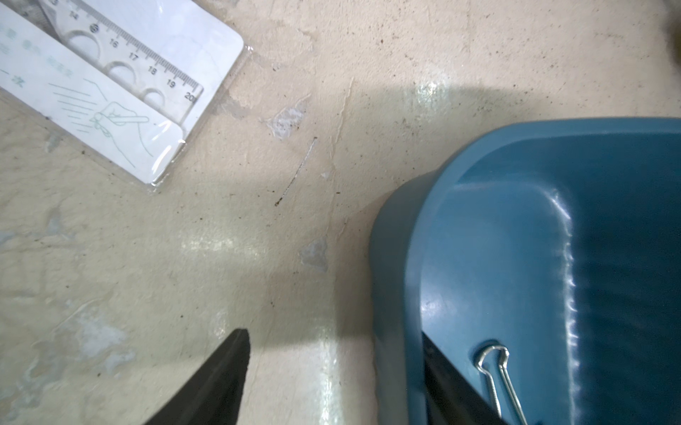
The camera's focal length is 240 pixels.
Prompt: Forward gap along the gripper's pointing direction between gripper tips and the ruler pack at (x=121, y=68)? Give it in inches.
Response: Approximately 2.3in.

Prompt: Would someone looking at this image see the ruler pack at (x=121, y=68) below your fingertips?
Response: No.

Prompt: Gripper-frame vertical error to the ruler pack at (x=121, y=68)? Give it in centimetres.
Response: 9.2cm up.

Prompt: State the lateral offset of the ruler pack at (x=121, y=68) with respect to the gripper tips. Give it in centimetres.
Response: 9.3cm to the left.

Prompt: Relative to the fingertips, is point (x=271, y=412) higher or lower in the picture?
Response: Lower.

